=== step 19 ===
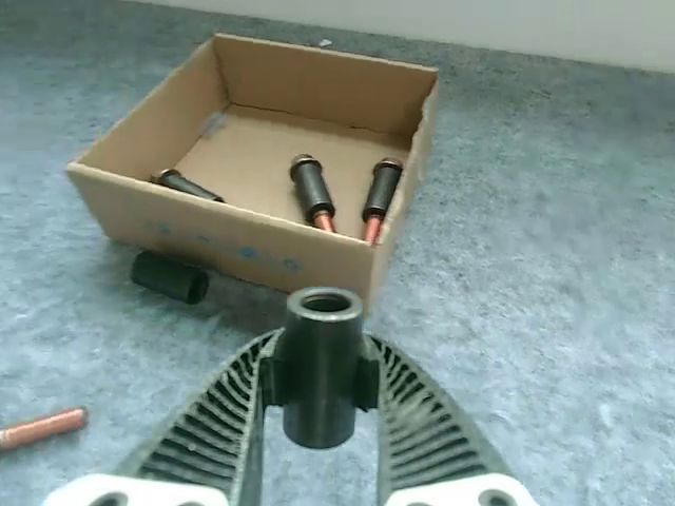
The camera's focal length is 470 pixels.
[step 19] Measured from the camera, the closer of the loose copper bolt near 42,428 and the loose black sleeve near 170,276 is the loose copper bolt.
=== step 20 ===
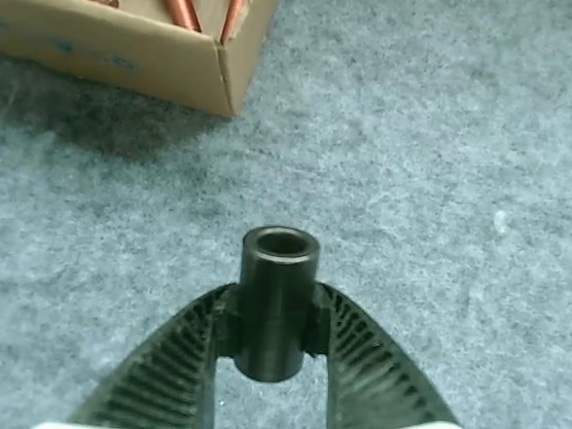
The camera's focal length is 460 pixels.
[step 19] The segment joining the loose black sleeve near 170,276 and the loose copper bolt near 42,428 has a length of 8 cm.
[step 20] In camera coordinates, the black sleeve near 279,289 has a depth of 11 cm.
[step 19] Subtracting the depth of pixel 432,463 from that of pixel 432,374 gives 13 cm.
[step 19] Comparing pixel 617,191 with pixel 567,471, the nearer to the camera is pixel 567,471.
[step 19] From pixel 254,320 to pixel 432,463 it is 16 cm.
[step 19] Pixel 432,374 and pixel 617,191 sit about 17 cm from each other.
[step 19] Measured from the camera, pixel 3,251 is 26 cm away.
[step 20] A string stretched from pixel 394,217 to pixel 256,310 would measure 9 cm.
